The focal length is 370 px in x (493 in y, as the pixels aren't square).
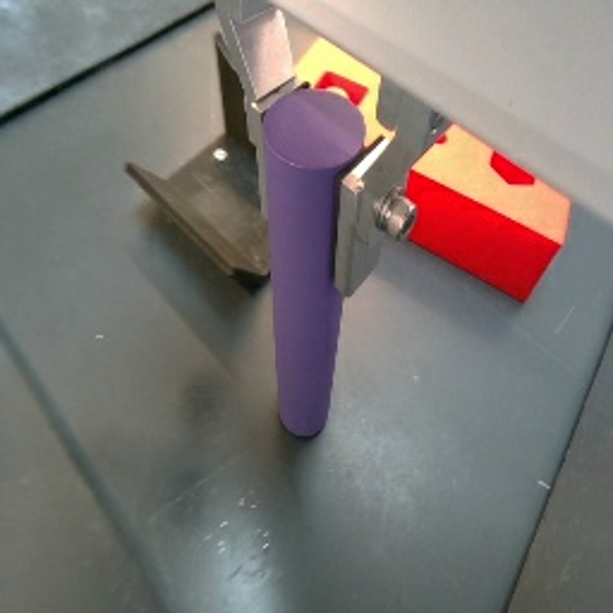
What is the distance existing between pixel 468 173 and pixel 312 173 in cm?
19.4

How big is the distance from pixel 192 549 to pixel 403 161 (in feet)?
0.599

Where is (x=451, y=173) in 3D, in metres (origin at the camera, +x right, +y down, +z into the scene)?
(0.108, -0.071, 0.265)

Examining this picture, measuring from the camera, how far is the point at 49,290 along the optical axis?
27.4 cm

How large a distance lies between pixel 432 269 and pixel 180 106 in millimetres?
273

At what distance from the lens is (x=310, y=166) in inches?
4.52

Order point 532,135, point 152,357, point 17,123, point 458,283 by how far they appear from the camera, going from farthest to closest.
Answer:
point 17,123
point 458,283
point 152,357
point 532,135

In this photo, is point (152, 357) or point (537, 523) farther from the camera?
point (152, 357)

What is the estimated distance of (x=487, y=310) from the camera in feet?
0.901

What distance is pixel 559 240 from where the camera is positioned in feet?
0.786

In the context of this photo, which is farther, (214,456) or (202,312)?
(202,312)

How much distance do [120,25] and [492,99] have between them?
0.466 metres

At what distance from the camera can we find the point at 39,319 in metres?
0.263

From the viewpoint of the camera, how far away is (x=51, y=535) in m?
0.176

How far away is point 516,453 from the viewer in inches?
8.97

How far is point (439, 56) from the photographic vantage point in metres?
0.069

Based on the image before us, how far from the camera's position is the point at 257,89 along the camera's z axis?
0.433ft

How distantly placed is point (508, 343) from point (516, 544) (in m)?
0.102

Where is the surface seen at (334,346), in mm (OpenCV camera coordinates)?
(17, 15, 186)

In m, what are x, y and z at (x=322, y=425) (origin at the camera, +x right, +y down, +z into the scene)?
(0.014, 0.054, 0.226)

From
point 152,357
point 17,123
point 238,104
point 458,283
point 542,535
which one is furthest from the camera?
point 17,123

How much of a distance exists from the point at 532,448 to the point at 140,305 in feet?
0.891
